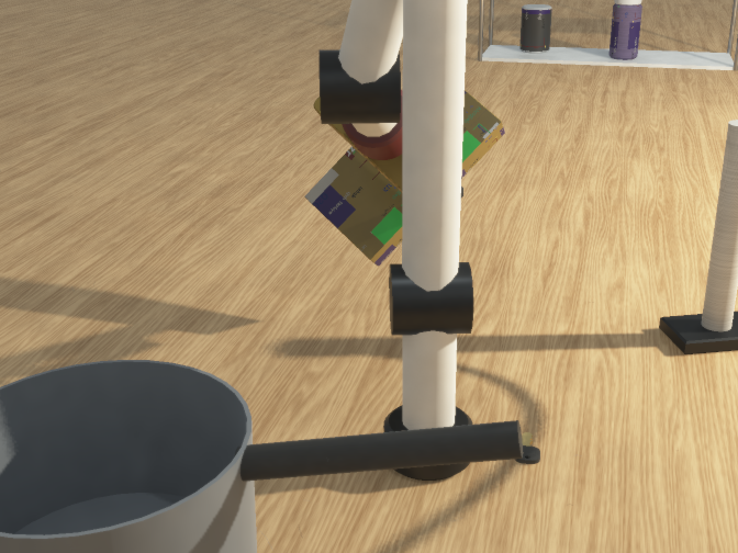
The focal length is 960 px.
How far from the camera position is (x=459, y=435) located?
1.816ft

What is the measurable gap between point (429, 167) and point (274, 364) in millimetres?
342

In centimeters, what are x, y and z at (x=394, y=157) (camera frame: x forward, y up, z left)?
(83.0, 10.3, -2.2)

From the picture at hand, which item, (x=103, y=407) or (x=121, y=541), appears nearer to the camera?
(x=121, y=541)

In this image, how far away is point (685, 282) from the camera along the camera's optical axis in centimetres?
109.0

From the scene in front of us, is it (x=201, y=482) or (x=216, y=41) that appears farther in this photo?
(x=216, y=41)

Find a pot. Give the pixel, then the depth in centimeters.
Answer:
(138, 463), 72.3 centimeters

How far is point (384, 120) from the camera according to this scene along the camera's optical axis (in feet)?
2.344

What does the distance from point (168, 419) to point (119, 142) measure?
3.522ft

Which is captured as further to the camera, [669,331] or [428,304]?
[669,331]

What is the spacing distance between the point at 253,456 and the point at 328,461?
0.156 ft

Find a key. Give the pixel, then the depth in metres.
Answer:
(528,451), 0.775 metres

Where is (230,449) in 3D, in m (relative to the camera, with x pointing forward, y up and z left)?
(0.675, -0.121, 0.097)

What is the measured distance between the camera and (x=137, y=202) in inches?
54.24

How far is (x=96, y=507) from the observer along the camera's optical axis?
0.716 m

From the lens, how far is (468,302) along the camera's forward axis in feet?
2.276

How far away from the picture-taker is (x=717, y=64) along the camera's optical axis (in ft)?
7.309

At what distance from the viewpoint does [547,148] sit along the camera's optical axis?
1.611 m

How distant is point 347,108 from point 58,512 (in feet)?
1.200
